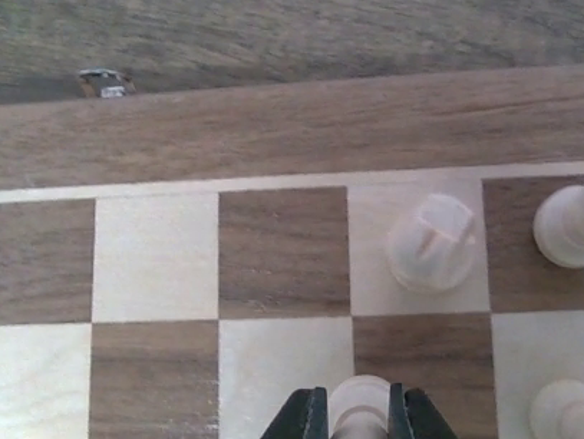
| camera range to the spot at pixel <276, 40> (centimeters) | 16 |
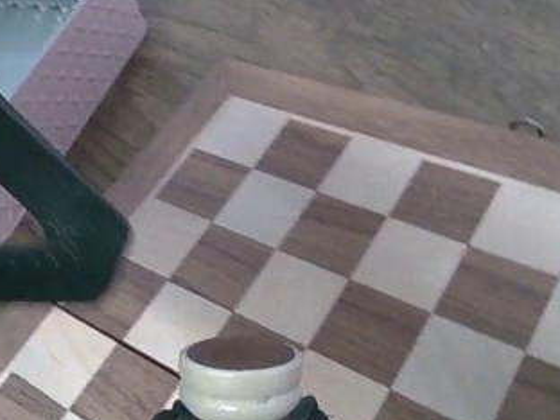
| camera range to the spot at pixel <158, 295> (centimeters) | 26 |
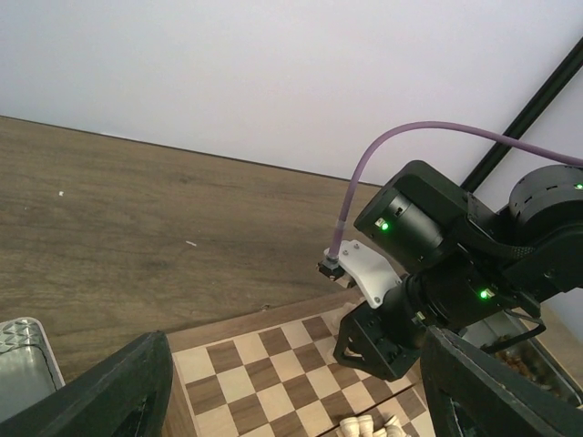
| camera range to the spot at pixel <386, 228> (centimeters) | 26 |
